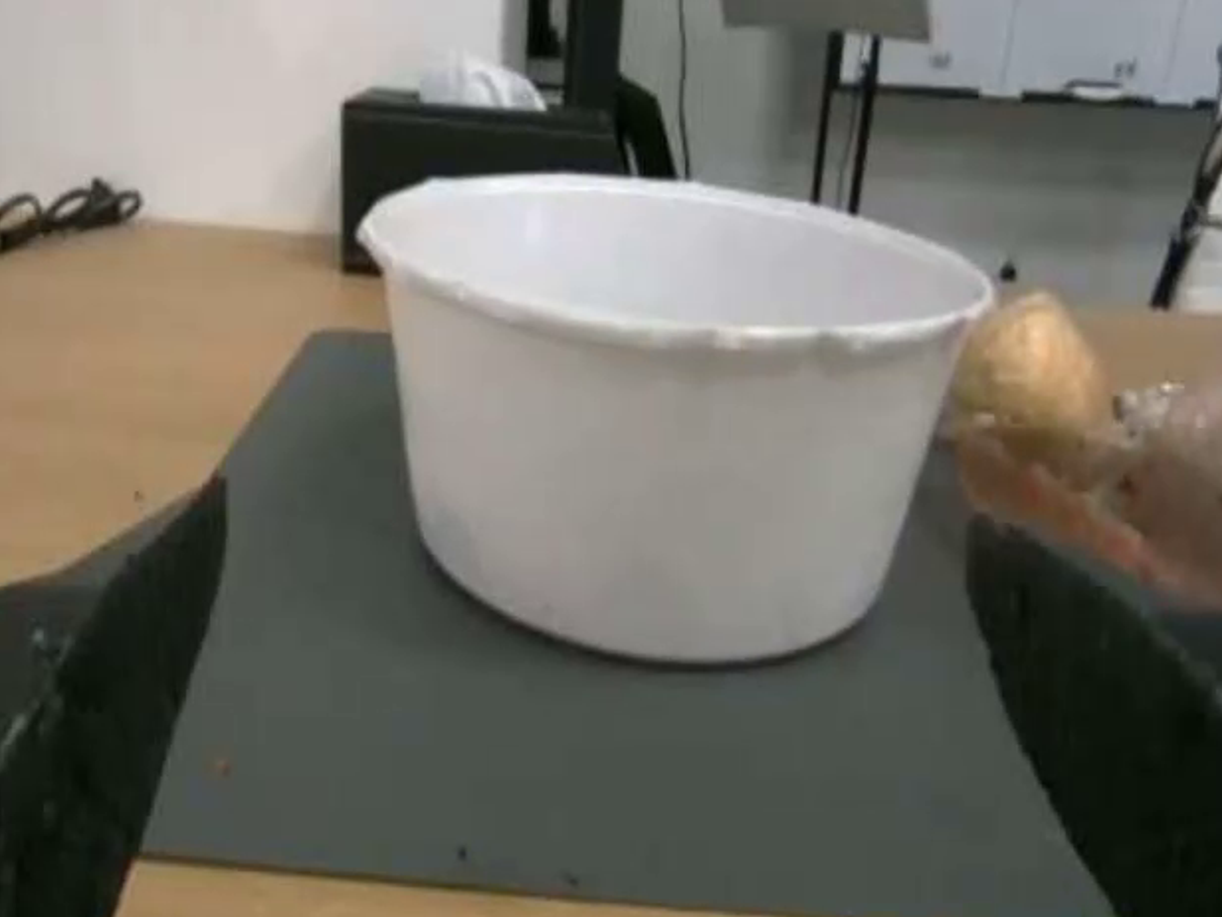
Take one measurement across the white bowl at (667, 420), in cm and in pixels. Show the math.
True span ≈ 17.4 cm
Opposite edges: (397, 371), (918, 466)
Apparent span = √((918 - 397)² + (466 - 371)²) = 530 px
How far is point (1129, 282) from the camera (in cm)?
306.1
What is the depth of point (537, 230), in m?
0.450
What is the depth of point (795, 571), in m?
0.305
